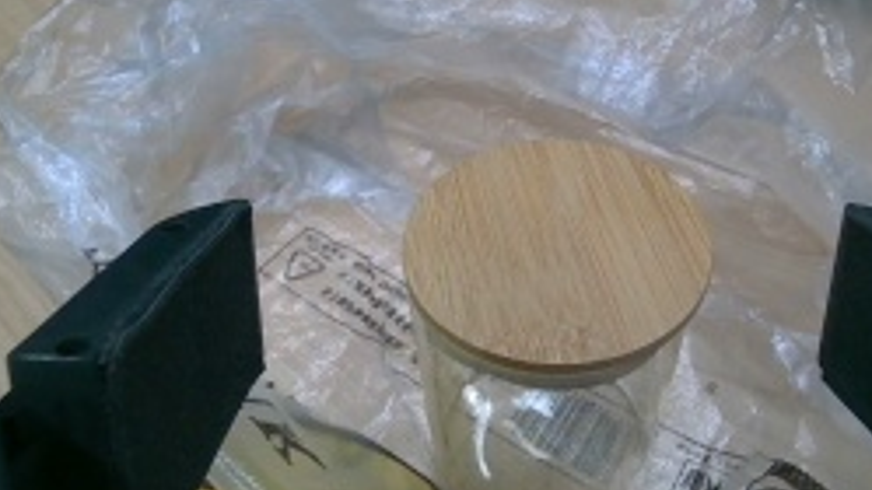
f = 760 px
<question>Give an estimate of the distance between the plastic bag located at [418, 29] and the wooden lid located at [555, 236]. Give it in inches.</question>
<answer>Approximately 5.3 inches.</answer>
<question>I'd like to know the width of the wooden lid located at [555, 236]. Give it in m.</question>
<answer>Approximately 0.065 metres.</answer>
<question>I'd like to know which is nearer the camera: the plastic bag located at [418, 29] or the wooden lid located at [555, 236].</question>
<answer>The wooden lid.</answer>
